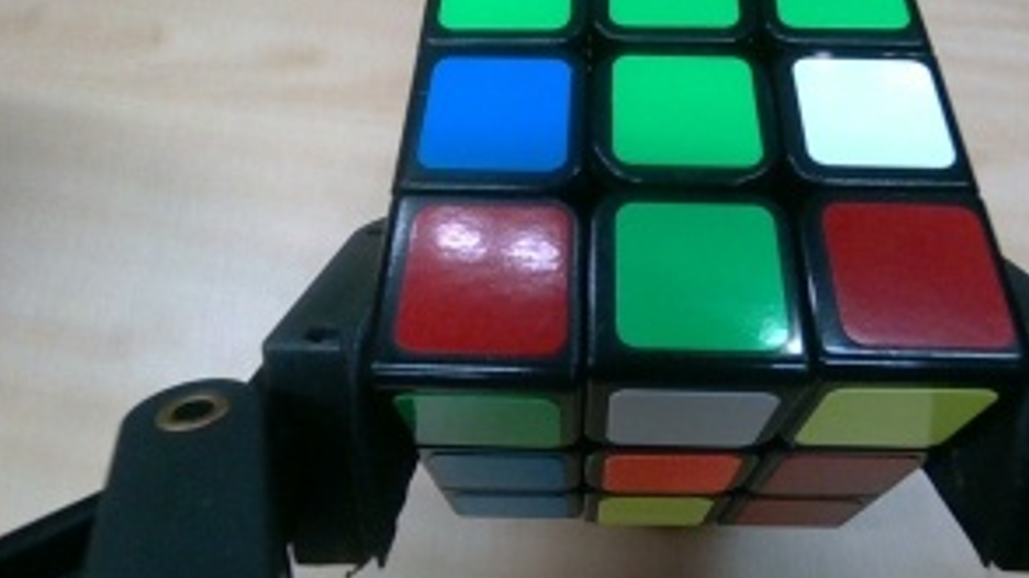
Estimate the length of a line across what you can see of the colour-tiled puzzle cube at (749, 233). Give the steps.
Actual size ≈ 4.9 cm
Edge pixels: (389, 226), (990, 239)
Apparent size = √((990 − 389)² + (239 − 226)²) = 601 px
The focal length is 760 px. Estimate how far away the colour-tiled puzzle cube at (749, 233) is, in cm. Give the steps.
Depth = focal length × actual size / apparent size = 760 × 4.9 / 601 = 6.2 cm
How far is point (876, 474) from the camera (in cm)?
7.8
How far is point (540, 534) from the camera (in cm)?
13.8
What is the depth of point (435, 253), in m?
0.062
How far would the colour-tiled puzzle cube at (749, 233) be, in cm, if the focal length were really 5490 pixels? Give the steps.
Depth = focal length × actual size / apparent size = 5490 × 4.9 / 601 = 44.8 cm
